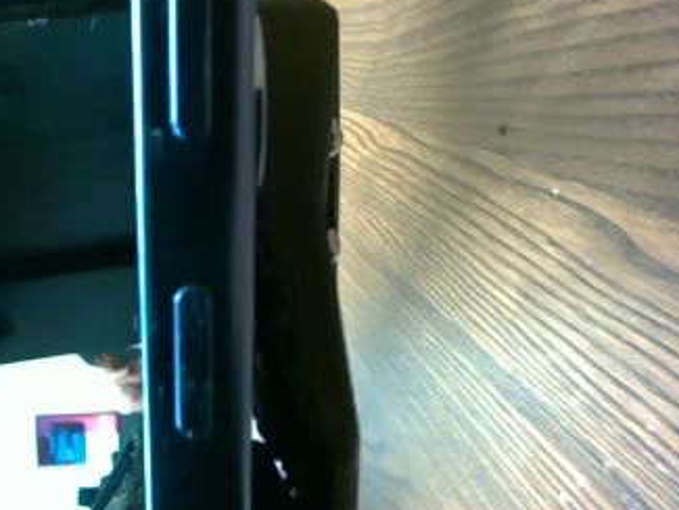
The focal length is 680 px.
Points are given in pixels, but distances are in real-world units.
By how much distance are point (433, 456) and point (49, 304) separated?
205 millimetres

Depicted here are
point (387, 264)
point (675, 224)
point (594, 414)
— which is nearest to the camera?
point (675, 224)

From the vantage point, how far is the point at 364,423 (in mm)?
374

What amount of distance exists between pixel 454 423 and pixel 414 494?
0.055m

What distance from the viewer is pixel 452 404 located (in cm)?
28.2

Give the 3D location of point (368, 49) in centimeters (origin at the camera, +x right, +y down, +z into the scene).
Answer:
(1.5, -11.1, 36.7)

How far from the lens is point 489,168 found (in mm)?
256

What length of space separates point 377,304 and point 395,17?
5.59 inches

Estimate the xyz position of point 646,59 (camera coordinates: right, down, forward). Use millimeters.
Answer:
(77, -50, 186)

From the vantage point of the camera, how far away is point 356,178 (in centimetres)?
38.4

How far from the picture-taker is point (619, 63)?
0.195 meters

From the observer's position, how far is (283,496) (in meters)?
0.076

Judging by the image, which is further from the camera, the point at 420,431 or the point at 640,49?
the point at 420,431

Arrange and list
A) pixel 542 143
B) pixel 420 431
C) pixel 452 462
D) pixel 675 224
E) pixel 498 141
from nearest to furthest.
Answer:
pixel 675 224 → pixel 542 143 → pixel 498 141 → pixel 452 462 → pixel 420 431

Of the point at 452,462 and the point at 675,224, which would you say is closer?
the point at 675,224

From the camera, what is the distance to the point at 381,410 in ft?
1.155

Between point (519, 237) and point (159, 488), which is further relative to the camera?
point (519, 237)

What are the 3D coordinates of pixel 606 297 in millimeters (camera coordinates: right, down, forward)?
(71, 11, 201)

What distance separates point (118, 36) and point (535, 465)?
0.185 meters

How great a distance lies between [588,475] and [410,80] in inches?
7.25

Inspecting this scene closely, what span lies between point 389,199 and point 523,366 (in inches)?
4.95

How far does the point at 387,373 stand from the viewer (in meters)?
0.343

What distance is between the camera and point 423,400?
0.306 metres
